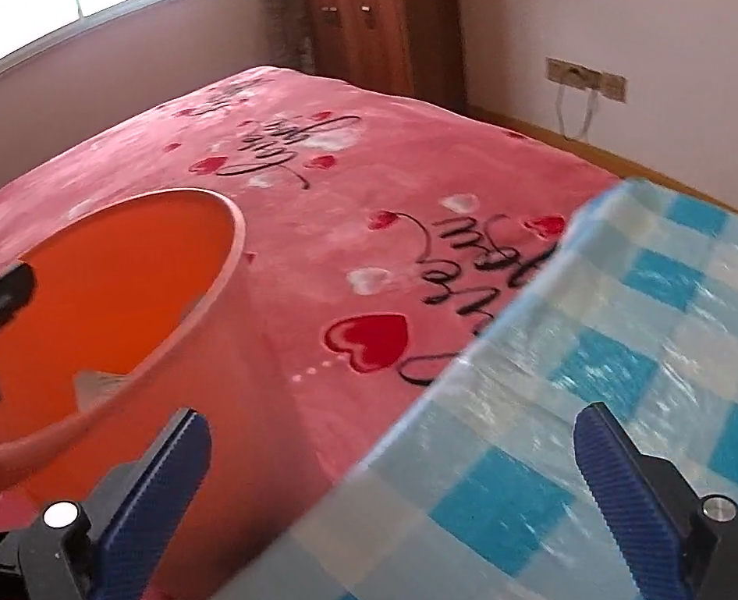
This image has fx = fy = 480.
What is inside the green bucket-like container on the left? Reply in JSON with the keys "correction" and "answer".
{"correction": "The container is orange, not green.", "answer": "Something pale is partly visible inside, but it is not clear what it is."}
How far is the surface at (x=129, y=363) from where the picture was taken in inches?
13.0
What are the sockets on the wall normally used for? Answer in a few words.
Plugging in electrical devices.
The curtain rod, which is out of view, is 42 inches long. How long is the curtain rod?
The curtain rod is 42 inches long.
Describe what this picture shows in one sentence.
A gripper's two fingers are in front of an orange bucket-like container and a blue and white checked cover, with a pink heart-patterned blanket spread out behind them in a room.
